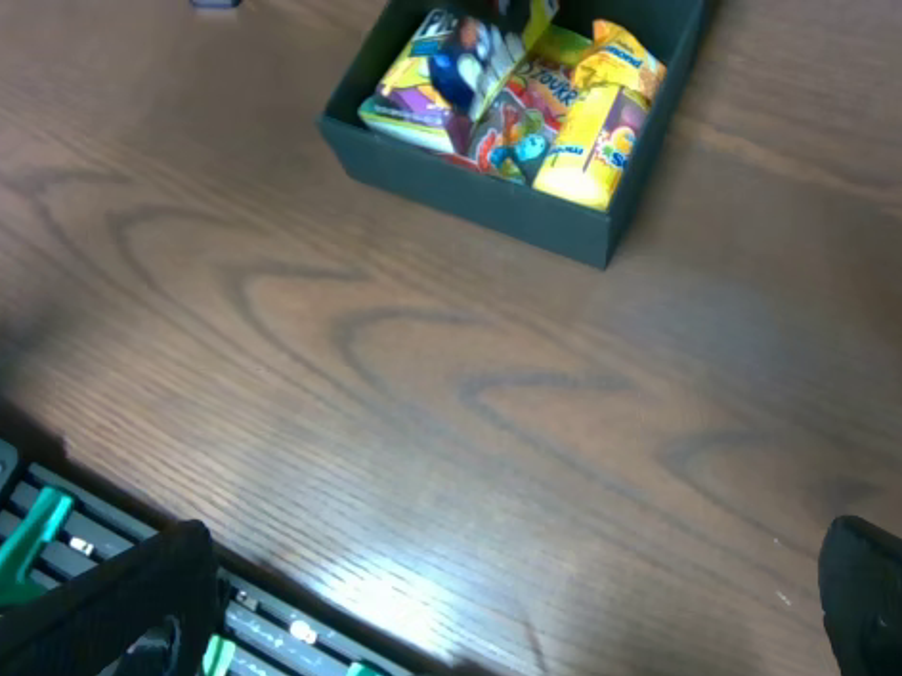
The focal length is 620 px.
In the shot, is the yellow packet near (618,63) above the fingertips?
Yes.
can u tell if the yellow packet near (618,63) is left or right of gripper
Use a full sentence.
In the photo, the yellow packet near (618,63) is found to the right of the gripper.
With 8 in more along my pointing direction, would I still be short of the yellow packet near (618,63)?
Yes.
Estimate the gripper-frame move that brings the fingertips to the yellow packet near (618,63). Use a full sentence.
In the gripper's own frame, the offset from the fingertips to the yellow packet near (618,63) is 2.8 in to the right, 2.7 in up and 15.2 in forward.
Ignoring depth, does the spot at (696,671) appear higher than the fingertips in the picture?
No.
